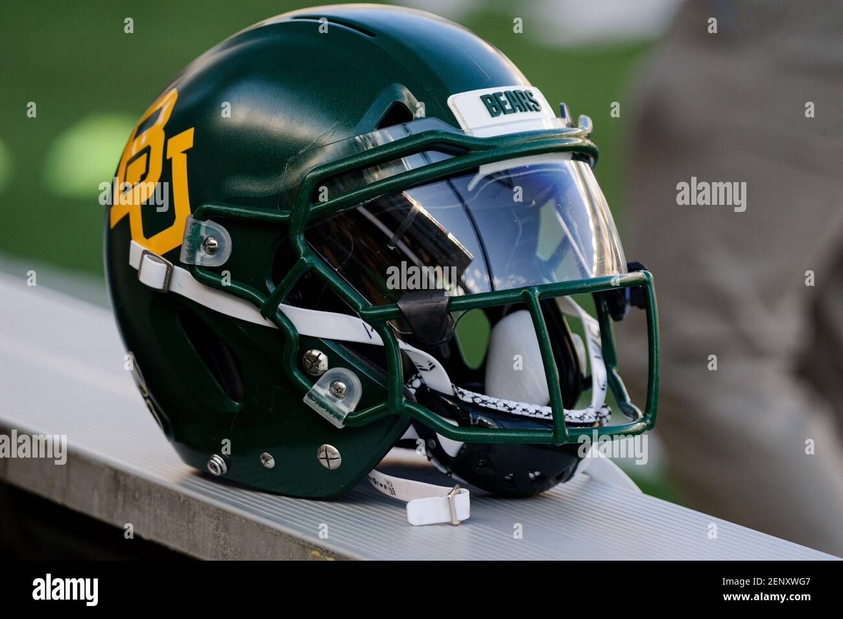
approx. length of the green facemask bar seen at (385, 313)	26.2 centimeters.
the helmet shell seen at (246, 170) - width	21.8 centimeters.
real distance the helmet shell seen at (246, 170) to the white chin strap seen at (426, 365)	15.0 centimeters.
